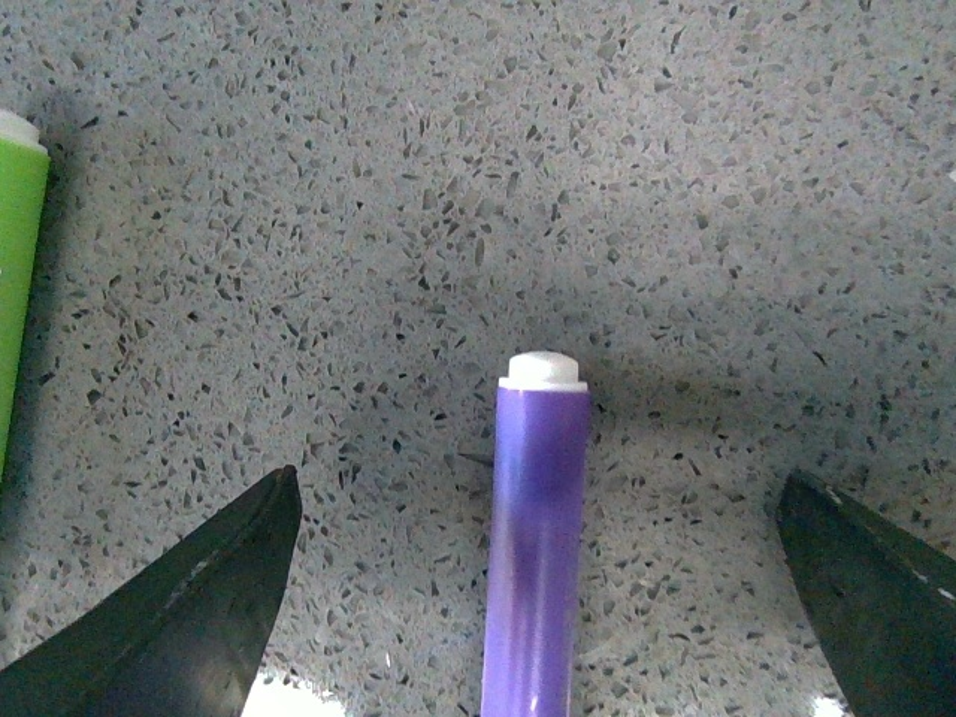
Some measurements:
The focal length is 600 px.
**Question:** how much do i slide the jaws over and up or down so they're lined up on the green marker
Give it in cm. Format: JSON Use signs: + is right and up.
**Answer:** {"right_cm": -9, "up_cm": 5}

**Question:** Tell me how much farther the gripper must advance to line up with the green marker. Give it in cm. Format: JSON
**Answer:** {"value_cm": 4}

